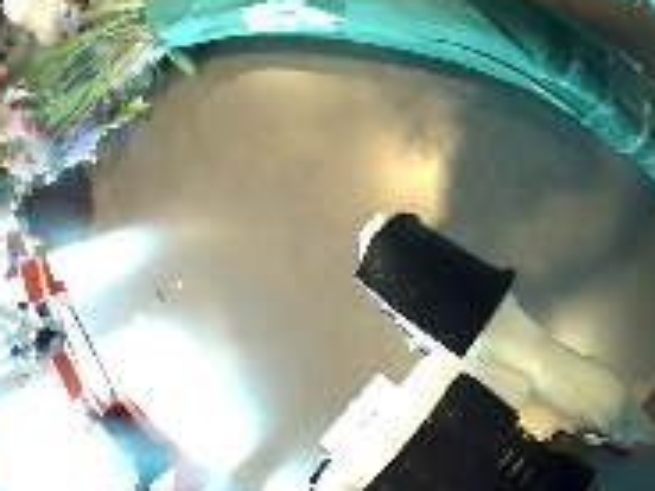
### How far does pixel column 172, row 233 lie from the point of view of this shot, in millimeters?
208mm

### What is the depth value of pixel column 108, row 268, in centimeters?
28cm

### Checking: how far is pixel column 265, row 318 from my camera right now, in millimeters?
181mm

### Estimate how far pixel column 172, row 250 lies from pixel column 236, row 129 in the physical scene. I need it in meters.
0.12m

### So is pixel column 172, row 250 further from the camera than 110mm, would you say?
Yep

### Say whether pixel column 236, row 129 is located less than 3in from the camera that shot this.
Nope

